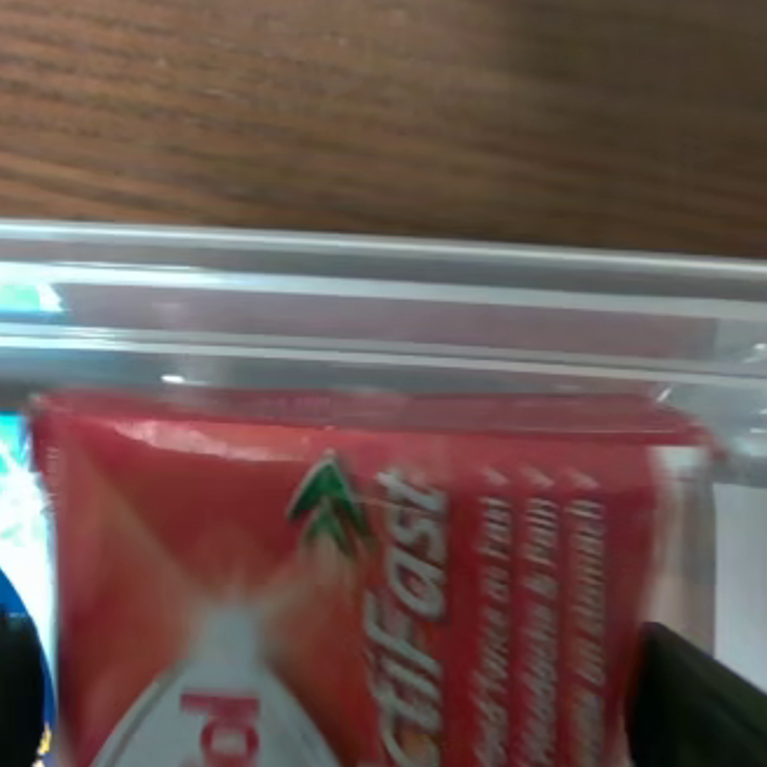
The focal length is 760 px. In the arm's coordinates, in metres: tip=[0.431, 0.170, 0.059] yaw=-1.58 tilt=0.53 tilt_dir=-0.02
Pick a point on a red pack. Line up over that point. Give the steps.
Red pack: pixel (356, 562)
Where the gripper would land: (330, 682)
Gap right in the image ≈ 0.003 m
Gap up in the image ≈ 0.016 m
Image right, in the arm's axes = (cos(yaw), sin(yaw)) = (cos(-1.58), sin(-1.58)) = (-0.009, -1.000)
Image up, in the arm's axes = (-sin(yaw), cos(yaw)) = (1.000, -0.009)
Move = gap right × image right + gap up × image up = 0.003 × (-0.009, -1.000) + 0.016 × (1.000, -0.009) = (0.016, -0.003) m
New position = tip + move = (0.431, 0.170) + (0.016, -0.003) = (0.447, 0.167) m
Length of the move = √(0.016² + (-0.003)²) = 0.016 m
Lined up to begin with (within 0.02 m)? 0.016 < 0.02, so yes
